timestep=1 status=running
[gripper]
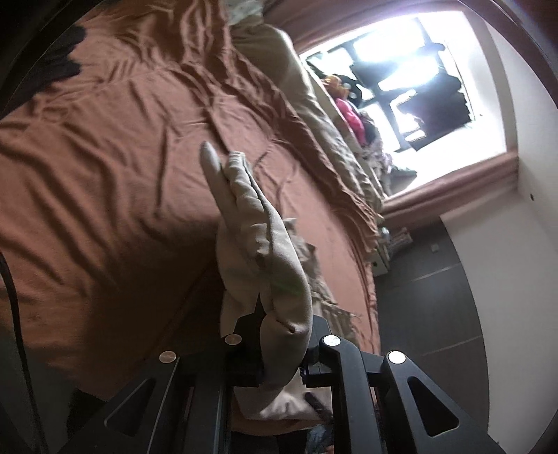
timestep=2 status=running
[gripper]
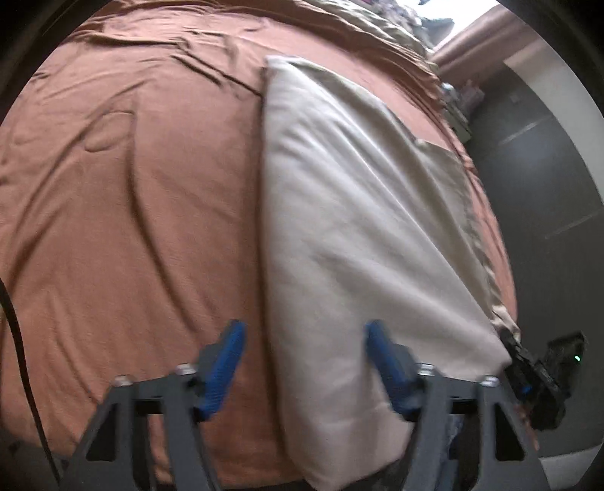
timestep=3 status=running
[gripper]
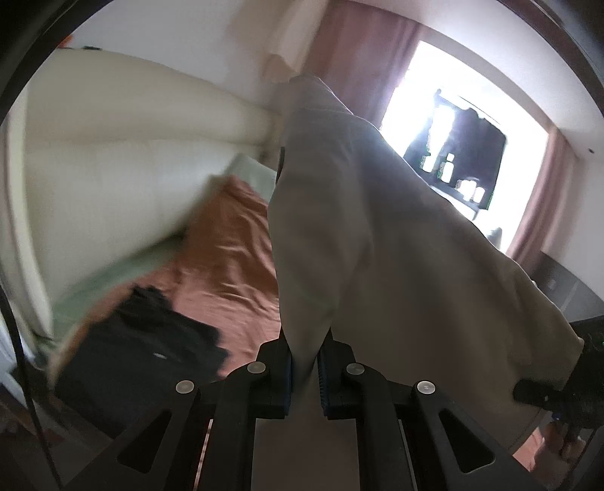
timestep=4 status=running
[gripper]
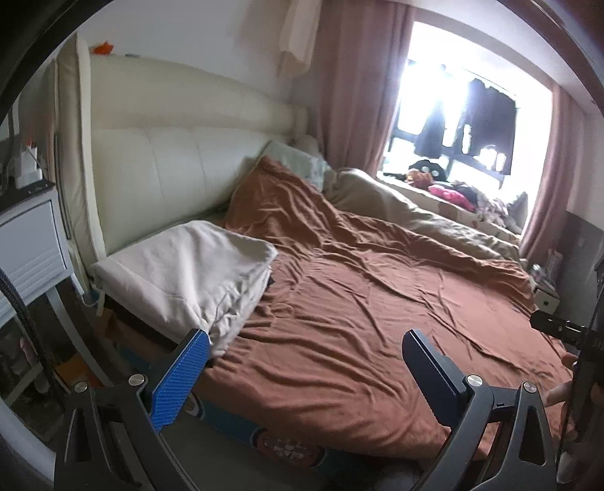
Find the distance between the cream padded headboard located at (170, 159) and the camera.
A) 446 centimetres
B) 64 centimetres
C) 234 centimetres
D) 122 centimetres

B)

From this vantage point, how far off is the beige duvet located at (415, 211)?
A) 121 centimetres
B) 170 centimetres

A)

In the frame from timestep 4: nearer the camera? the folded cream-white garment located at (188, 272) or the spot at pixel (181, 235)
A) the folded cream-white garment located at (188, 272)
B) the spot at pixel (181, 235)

A)

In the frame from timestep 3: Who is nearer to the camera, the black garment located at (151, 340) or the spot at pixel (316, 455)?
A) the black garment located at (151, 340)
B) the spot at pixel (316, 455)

B)

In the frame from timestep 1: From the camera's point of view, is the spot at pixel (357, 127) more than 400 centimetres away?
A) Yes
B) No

B)

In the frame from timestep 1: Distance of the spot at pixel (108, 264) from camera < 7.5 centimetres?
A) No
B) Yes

A)

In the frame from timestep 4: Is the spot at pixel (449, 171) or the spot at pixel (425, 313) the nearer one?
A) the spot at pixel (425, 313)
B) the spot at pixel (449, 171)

A)

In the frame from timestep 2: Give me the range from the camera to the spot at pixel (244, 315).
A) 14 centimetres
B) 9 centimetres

A)

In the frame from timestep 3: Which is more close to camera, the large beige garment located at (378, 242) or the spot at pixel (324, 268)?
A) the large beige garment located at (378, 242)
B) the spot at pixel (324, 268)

B)

